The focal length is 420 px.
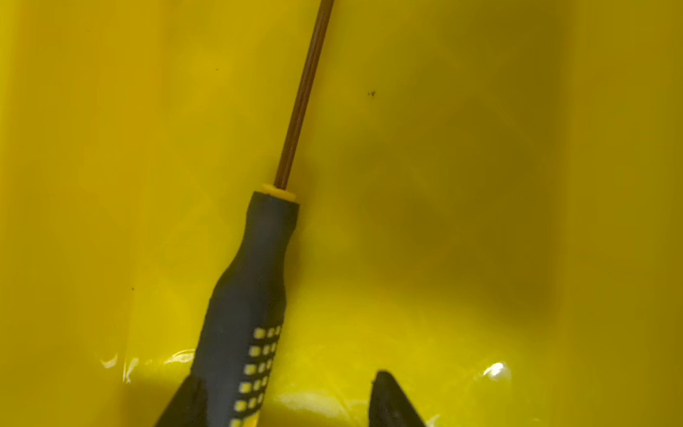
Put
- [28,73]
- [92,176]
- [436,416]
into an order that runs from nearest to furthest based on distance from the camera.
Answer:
[28,73], [92,176], [436,416]

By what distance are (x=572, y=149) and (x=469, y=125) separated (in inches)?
1.27

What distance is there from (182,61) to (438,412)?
6.24 inches

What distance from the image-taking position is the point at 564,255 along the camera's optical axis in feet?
0.493

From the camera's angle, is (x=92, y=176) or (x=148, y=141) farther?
(x=148, y=141)

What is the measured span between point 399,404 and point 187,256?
111mm

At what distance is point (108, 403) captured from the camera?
0.169 metres

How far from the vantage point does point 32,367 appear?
12.8cm

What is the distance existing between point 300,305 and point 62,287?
0.276ft

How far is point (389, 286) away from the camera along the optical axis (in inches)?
6.32

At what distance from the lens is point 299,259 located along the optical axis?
0.536 ft

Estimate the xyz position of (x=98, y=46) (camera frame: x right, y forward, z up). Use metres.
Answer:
(-0.084, 0.129, 0.053)

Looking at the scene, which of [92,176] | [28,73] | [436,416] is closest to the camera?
[28,73]

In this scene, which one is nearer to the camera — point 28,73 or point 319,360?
point 28,73

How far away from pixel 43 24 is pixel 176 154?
2.65 inches

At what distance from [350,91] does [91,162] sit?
98mm

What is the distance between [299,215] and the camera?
16.2 cm

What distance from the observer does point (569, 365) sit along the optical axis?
149 mm

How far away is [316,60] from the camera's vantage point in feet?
0.508

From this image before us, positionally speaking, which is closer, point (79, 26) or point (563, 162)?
point (79, 26)

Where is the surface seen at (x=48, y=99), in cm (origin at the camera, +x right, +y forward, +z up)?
(-9.0, 11.5, 3.2)

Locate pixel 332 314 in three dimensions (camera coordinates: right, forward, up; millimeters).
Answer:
(-5, 164, -34)

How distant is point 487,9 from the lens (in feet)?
0.489
